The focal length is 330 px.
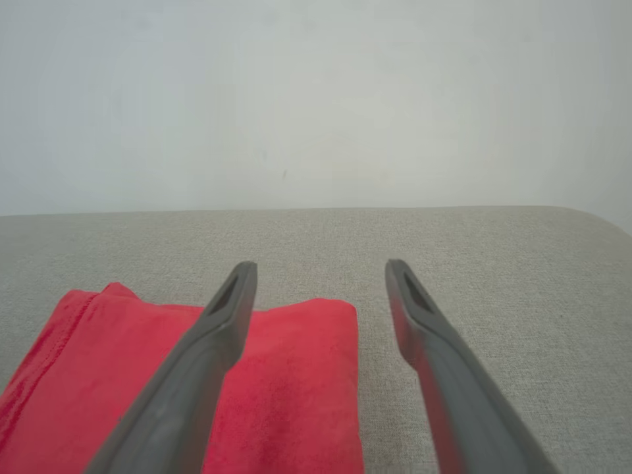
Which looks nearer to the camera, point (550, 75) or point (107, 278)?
point (107, 278)

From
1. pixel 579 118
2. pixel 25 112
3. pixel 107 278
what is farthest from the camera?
pixel 25 112

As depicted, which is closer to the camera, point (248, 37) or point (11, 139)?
point (248, 37)

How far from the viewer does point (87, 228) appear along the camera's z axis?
43.3cm

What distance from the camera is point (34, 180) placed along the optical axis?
2.168ft

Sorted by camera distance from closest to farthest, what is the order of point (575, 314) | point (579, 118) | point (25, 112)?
1. point (575, 314)
2. point (579, 118)
3. point (25, 112)

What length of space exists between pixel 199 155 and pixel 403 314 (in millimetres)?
587

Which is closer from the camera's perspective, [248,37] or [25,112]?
[248,37]

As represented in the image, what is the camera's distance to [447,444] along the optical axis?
0.059 meters

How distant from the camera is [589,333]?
0.227 m

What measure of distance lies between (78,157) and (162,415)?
2.385 ft

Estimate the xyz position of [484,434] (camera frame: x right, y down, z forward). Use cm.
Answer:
(3.0, 3.5, 5.3)

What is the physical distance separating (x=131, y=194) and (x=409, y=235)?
0.555 meters

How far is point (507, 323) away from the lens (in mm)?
239

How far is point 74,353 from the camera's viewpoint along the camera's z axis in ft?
0.671

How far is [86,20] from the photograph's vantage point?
0.517 meters

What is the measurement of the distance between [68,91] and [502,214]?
71.3cm

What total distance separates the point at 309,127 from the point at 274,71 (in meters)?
0.097

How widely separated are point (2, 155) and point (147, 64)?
376 mm

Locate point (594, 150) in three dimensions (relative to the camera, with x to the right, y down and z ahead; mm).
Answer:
(465, -146, 517)

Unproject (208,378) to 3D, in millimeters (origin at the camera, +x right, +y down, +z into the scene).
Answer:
(-24, 32, 72)

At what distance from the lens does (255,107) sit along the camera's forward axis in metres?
0.551

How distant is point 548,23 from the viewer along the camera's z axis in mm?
447
